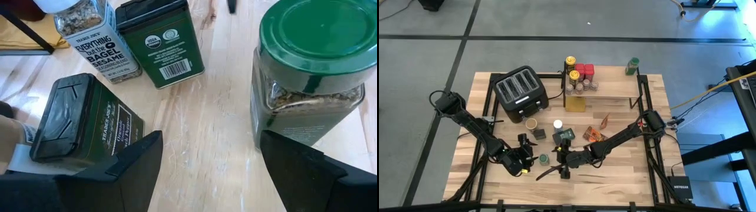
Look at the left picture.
Before grasping the black pepper tin at (82, 127), what lateral and vertical alignment move is needed? Measure in cm. Answer: left 7.2, then up 0.7
